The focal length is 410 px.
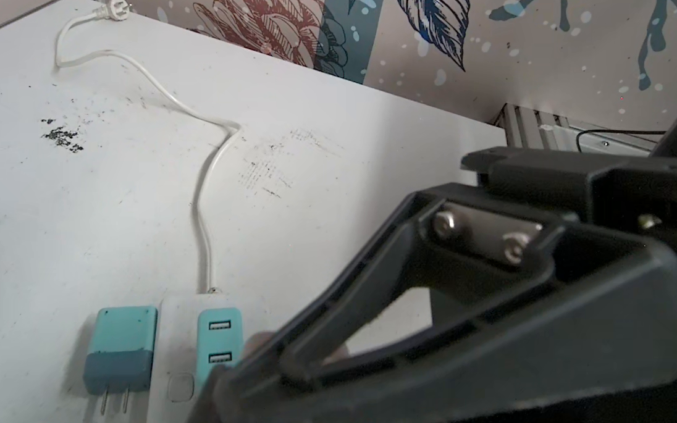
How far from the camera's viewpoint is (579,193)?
10.4 centimetres

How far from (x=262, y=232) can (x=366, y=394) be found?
329 millimetres

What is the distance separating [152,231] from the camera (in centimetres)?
36.3

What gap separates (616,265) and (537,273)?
0.043ft

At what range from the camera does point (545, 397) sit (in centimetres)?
7.8

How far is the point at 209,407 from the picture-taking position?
78 millimetres

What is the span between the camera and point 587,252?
8.9cm

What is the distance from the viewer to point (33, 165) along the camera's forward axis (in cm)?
37.6

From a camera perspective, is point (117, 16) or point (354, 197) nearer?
point (354, 197)

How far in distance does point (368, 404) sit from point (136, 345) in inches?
9.87

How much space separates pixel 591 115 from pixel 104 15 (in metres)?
0.73

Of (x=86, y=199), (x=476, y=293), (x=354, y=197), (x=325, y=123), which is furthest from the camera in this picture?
(x=325, y=123)

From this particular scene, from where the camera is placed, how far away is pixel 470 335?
0.260ft

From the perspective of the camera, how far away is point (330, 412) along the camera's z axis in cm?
7.3

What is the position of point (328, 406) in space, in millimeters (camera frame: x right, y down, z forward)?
(-2, 29, 73)

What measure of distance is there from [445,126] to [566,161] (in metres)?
0.49

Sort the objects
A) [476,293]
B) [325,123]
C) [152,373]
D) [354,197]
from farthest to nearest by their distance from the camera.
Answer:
[325,123]
[354,197]
[152,373]
[476,293]

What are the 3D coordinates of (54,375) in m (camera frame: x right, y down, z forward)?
(-0.191, 0.101, 0.277)

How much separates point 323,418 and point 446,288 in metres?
0.05

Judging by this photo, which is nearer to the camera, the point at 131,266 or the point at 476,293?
the point at 476,293

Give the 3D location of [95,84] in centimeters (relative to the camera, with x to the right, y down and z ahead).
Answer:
(-30.1, -14.6, 47.0)

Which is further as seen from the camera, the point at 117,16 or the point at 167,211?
the point at 117,16

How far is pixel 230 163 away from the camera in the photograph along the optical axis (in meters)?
0.44
